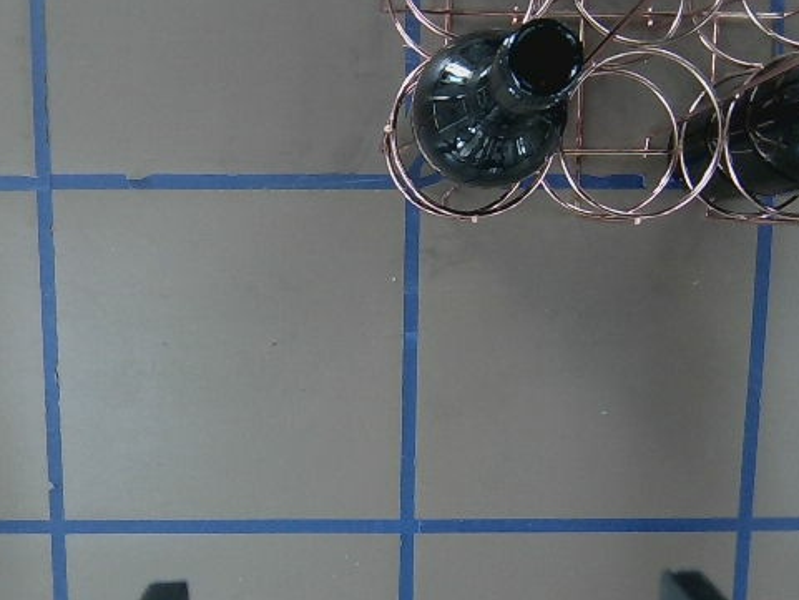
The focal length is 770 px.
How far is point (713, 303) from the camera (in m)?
0.522
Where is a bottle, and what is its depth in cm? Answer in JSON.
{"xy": [494, 88], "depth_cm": 27.9}
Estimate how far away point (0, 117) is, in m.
0.503
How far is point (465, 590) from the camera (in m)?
0.546
